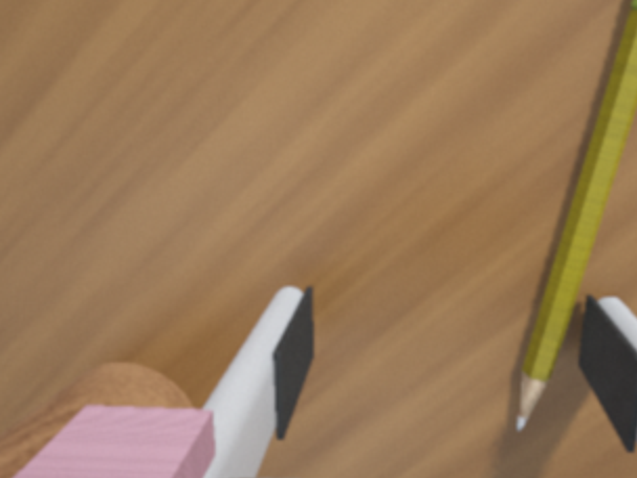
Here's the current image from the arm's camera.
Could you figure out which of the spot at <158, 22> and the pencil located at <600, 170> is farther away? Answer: The spot at <158, 22>
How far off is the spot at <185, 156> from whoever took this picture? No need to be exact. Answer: About 154 mm
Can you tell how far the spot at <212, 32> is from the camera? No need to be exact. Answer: About 144 mm
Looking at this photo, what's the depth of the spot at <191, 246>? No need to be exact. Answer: About 160 mm
